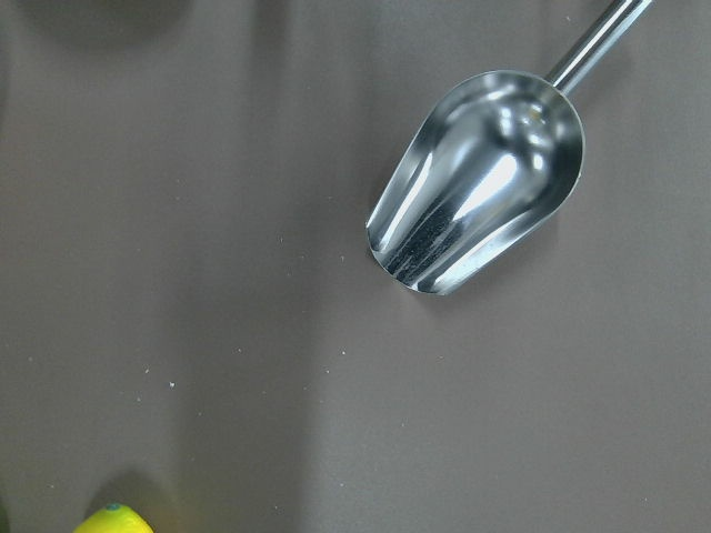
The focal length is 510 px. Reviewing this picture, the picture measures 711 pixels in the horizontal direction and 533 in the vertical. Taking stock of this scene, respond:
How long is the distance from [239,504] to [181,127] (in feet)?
0.847

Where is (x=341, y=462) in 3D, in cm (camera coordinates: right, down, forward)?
(-1.0, 13.0, 33.9)

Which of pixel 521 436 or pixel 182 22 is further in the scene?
pixel 182 22

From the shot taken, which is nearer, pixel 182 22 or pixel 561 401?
pixel 561 401

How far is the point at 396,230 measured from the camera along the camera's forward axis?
0.323 metres

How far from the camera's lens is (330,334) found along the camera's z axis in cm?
34.3

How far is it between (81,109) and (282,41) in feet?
0.485

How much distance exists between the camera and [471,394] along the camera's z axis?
0.337m

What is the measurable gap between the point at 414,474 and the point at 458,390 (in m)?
0.062

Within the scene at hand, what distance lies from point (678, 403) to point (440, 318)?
16.2 centimetres

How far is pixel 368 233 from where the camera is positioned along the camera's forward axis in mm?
326

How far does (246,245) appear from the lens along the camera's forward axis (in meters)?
0.348

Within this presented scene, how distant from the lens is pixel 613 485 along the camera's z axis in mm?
331

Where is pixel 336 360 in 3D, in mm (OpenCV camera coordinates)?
(-14, 64, 342)

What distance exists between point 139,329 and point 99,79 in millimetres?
177

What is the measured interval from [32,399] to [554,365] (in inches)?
13.83

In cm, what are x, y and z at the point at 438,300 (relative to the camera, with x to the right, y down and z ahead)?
(5.4, 2.4, 34.1)

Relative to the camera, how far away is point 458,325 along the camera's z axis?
1.115ft

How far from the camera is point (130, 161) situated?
35.4 cm

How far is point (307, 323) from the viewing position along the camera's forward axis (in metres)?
0.344
